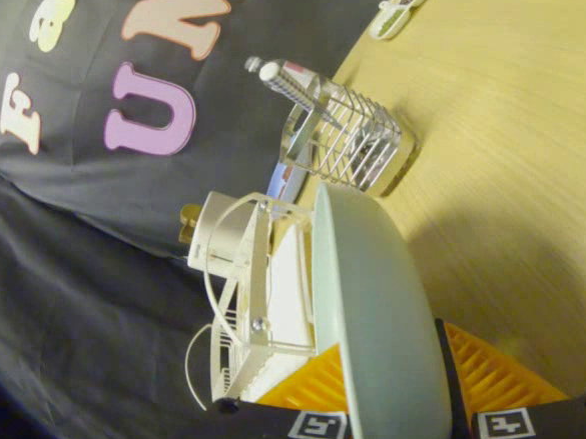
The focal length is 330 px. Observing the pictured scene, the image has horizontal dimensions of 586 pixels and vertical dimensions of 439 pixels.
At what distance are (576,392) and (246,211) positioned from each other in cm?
69.1

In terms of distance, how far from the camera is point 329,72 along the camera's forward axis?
0.823 metres

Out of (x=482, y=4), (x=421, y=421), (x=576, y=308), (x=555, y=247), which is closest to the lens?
(x=421, y=421)

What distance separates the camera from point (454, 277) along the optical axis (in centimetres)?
18.8

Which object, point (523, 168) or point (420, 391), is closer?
point (420, 391)

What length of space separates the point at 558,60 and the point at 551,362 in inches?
8.47

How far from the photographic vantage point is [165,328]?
3.350ft

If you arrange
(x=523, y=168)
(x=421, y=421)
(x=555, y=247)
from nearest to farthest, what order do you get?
(x=421, y=421) < (x=555, y=247) < (x=523, y=168)

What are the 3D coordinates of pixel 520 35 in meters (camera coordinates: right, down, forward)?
(0.165, -0.173, 0.174)

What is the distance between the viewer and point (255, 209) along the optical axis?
0.437m

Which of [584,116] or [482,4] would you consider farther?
[482,4]

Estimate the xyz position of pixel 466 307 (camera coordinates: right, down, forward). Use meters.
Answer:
(0.099, 0.064, 0.171)

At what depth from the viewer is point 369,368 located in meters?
0.077

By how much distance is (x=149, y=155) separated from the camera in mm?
1020

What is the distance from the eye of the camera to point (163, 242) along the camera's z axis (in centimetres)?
127.9

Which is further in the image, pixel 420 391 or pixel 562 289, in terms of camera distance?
pixel 562 289

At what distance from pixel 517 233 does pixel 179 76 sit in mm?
959

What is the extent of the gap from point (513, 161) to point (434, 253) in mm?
92

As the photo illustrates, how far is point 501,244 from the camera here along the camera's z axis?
158mm

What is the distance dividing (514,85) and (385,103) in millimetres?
206

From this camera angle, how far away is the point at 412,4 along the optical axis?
14.65 inches

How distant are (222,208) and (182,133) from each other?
1.399 ft

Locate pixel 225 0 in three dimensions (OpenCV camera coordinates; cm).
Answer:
(-25.1, -63.2, 67.7)
